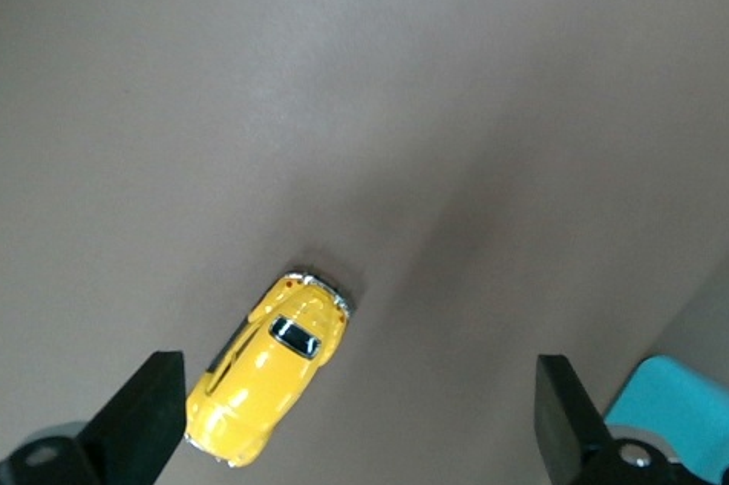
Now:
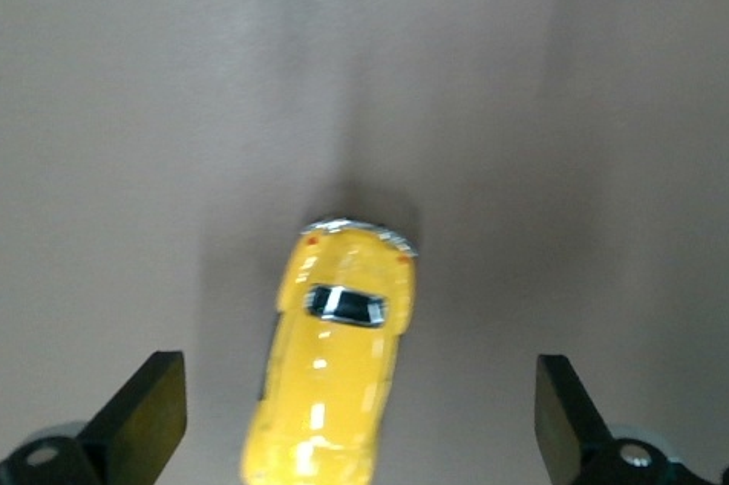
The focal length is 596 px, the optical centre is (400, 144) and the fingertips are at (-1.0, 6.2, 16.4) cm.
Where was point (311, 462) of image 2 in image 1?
[225, 427]
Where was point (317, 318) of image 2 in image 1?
[272, 336]
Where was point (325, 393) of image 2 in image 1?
[253, 385]
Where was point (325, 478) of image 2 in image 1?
[228, 441]
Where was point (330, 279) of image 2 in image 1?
[290, 314]
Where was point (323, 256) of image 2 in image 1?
[292, 297]
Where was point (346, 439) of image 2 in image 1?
[255, 422]
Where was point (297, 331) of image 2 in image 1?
[256, 339]
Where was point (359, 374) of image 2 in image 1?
[283, 383]
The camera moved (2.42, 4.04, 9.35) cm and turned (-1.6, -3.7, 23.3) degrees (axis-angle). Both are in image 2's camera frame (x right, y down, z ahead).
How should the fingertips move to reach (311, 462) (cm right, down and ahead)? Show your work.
Same point in image 1: (225, 427)
Lens distortion: small
Without the rotation = (225, 427) rotated by (1.6, 3.7, -23.3) degrees = (386, 442)
Disparity in x = 386 - 311 = 75 px
Pixels from centre = 386 - 400 = -14 px
Depth = (focal length × move right - pixels from centre × move ahead) / disparity = (596 × 2.42 - (-14) × 9.35) / 75 = (1442.32 - (-130.9)) / 75 = 1573.22 / 75 = 21.0 cm
Right of the camera ≈ -3.1 cm
Down from the camera ≈ 11.4 cm
Offset = (right, down, depth) - fingertips = (-3.1, 11.4, 21.0) - (-1.0, 6.2, 16.4) = (-2.1, 5.2, 4.6) cm
Would the fingertips close on that exact spot? no
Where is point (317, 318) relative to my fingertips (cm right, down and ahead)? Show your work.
Same point in image 1: (272, 336)
Lens distortion: small
Without the rotation = (272, 336) rotated by (1.6, 3.7, -23.3) degrees = (393, 344)
Disparity in x = 393 - 317 = 76 px
Pixels from centre = 393 - 400 = -7 px
Depth = (focal length × move right - pixels from centre × move ahead) / disparity = (596 × 2.42 - (-7) × 9.35) / 76 = (1442.32 - (-65.45)) / 76 = 1507.77 / 76 = 19.8 cm
Right of the camera = (x - centre x) × depth / focal length = (317 - 400) × 19.8 / 596 = -2.8 cm
Down from the camera = (y - centre y) × depth / focal length = (318 - 144) × 19.8 / 596 = 5.8 cm
Offset = (right, down, depth) - fingertips = (-2.8, 5.8, 19.8) - (-1.0, 6.2, 16.4) = (-1.8, -0.4, 3.4) cm
Would the fingertips close on that exact spot? no
